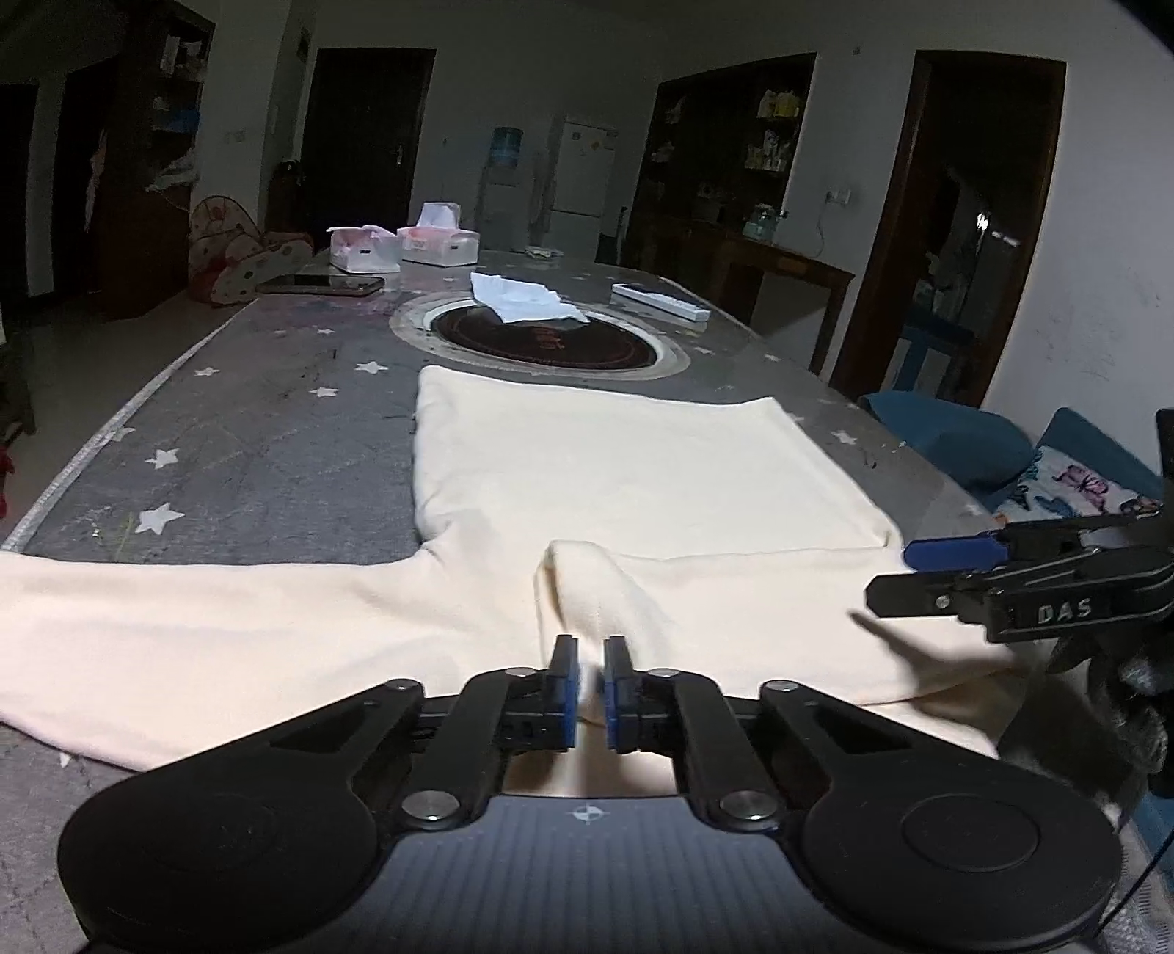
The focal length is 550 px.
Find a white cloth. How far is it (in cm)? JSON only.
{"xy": [515, 299], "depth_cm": 63.4}
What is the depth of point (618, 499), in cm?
28.1
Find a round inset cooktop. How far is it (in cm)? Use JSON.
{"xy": [596, 346], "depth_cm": 54.0}
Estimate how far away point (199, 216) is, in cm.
271.5
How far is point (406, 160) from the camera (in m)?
3.79
